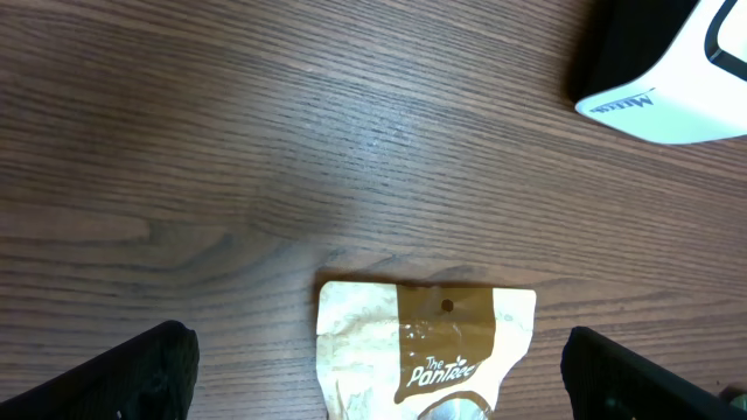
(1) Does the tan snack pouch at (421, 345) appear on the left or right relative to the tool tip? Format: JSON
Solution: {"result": "right"}
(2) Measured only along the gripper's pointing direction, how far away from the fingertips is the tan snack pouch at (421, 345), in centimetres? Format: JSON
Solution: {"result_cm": 8.2}
